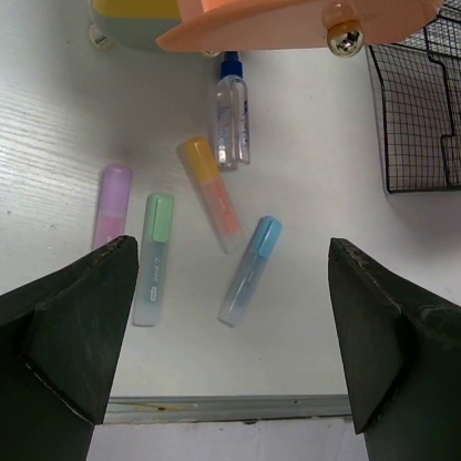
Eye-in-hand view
tool tip to the blue cap at pixel (232, 68), distance please
No need to be exact.
13 inches
